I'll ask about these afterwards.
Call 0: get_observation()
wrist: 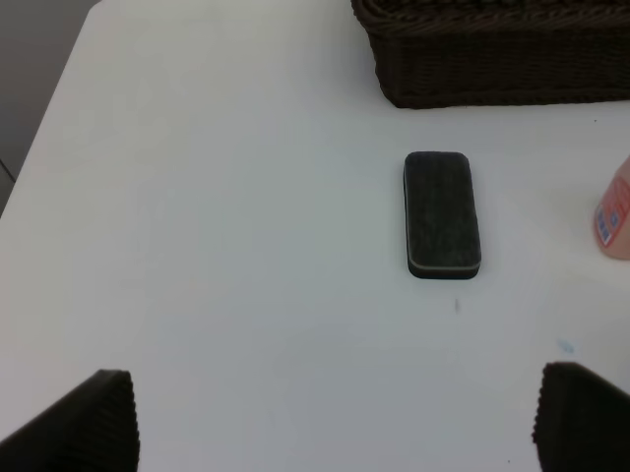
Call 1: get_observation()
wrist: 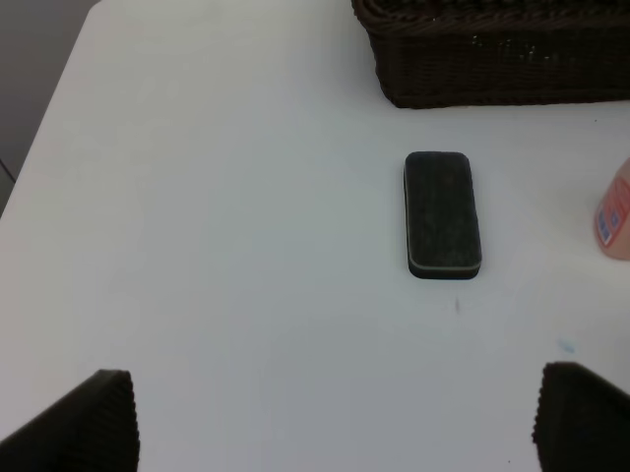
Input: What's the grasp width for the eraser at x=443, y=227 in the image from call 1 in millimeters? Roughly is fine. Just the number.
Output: 51
